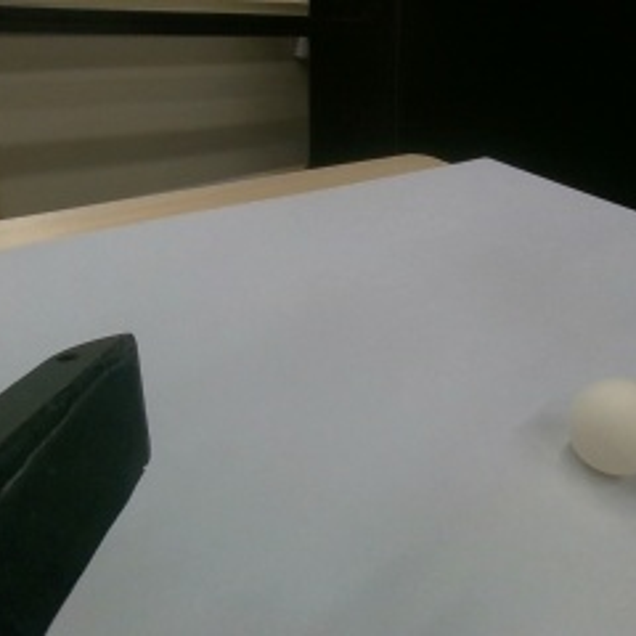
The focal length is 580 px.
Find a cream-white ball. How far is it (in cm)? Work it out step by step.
Pixel: (618, 414)
Opposite edges: (620, 380), (620, 475)
Size in pixels = 475 - 380 = 95 px
Physical size ≈ 3.8 cm
Distance = focal length · physical size / size in pixels = 580 · 3.8 / 95 = 23.2 cm
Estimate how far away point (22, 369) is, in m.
0.266
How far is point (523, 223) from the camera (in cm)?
48.5
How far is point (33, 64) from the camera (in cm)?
128.7
